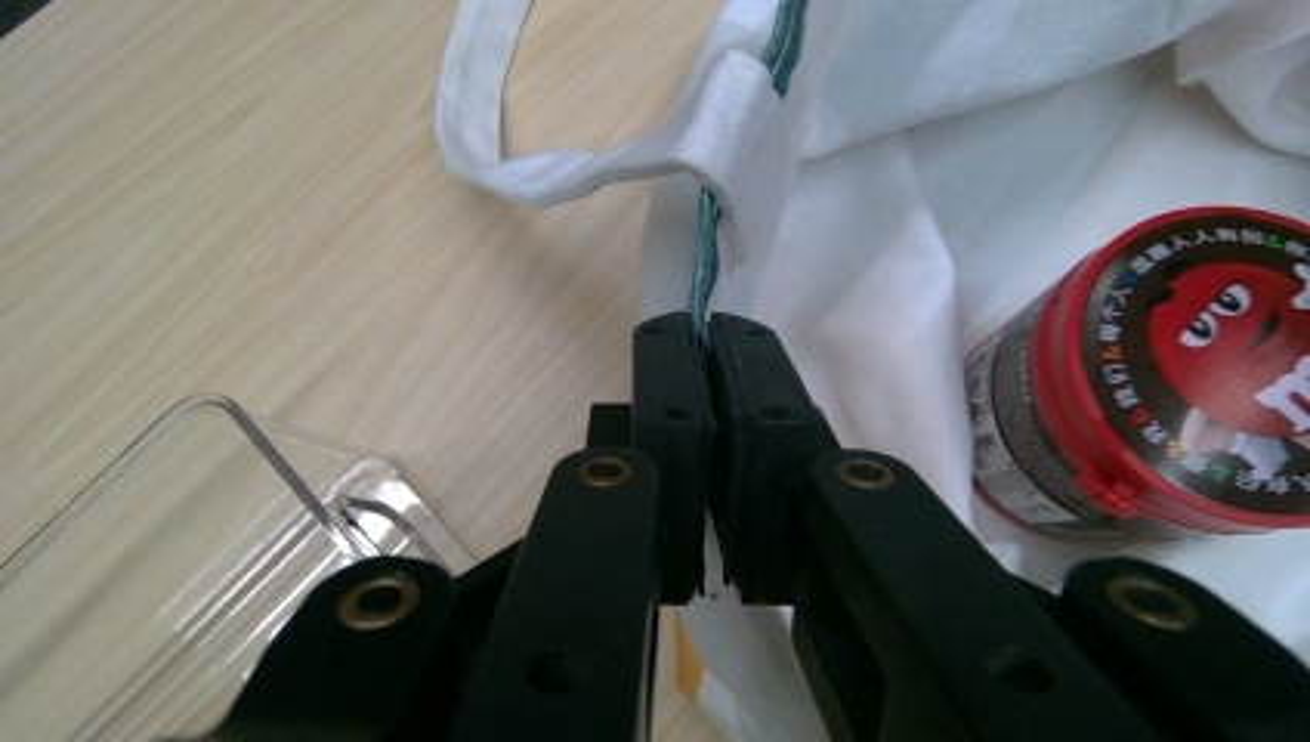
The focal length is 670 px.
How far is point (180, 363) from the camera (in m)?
0.235
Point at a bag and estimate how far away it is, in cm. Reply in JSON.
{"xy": [1147, 100], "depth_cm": 22.4}
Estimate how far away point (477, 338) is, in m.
0.226
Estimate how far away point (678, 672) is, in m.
0.191
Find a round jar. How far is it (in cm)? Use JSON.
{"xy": [1138, 381], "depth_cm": 12.7}
